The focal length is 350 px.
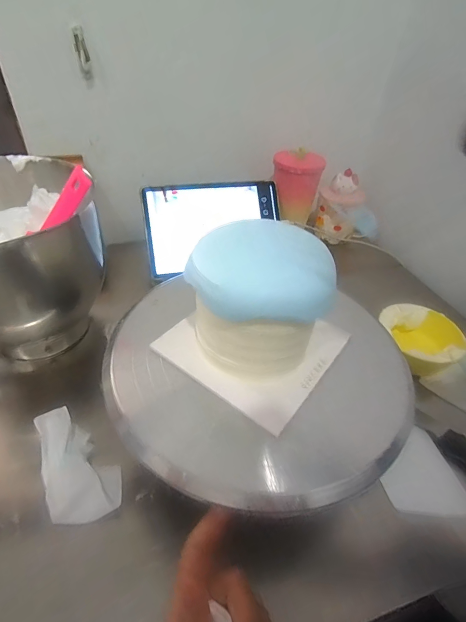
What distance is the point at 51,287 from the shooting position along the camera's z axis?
0.428m

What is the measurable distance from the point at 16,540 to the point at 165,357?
227 millimetres

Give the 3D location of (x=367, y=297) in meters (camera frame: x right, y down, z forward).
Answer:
(0.278, -0.029, 0.725)

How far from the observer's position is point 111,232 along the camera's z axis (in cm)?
67.9

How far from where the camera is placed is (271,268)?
263mm

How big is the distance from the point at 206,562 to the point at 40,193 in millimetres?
506

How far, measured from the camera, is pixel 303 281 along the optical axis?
10.12 inches

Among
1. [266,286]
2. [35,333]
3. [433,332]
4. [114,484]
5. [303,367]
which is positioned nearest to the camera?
[266,286]

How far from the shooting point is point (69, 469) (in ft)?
1.137

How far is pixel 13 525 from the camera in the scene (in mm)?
341

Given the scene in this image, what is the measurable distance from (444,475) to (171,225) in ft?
1.779

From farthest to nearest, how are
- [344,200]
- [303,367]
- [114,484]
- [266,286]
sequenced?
[344,200] > [114,484] > [303,367] > [266,286]

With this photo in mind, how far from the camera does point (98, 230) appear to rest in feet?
1.486

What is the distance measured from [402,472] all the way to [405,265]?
1.507 ft

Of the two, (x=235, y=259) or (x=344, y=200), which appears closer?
(x=235, y=259)

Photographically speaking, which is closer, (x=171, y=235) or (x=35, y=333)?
(x=35, y=333)

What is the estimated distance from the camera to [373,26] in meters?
0.708

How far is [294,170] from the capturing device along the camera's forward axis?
64.1cm

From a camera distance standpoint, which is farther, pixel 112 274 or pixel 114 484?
pixel 112 274

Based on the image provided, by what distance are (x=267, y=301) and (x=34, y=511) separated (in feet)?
1.086

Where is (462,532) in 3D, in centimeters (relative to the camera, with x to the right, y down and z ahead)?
(24.3, 23.3, 37.3)

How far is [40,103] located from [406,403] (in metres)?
0.675

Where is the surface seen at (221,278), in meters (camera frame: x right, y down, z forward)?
(-0.009, -0.025, 0.260)
